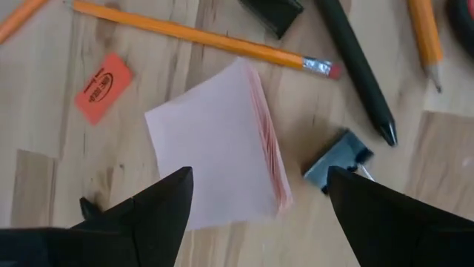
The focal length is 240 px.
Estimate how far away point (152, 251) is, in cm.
6.7
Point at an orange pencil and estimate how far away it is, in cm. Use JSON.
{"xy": [239, 47], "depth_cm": 13.6}
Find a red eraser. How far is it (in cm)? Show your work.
Location: (111, 80)
Endpoints: (91, 78), (116, 99)
Size in the image = √((116 - 91)² + (99 - 78)²) = 33 px
Real size ≈ 2.1 cm
Depth = focal length · real size / size in the image = 240 · 2.1 / 33 = 15.3 cm
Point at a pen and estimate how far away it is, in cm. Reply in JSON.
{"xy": [366, 84], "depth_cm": 12.0}
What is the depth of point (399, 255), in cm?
6.5
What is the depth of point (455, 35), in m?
0.12
